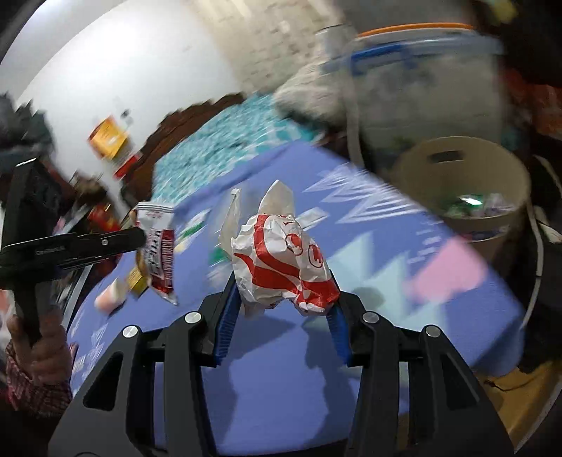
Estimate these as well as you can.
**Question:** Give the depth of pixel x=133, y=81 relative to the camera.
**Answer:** ~1.53 m.

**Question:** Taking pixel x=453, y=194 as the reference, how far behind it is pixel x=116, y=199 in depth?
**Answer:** ~1.59 m.

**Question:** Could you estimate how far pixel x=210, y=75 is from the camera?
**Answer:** ~1.91 m.

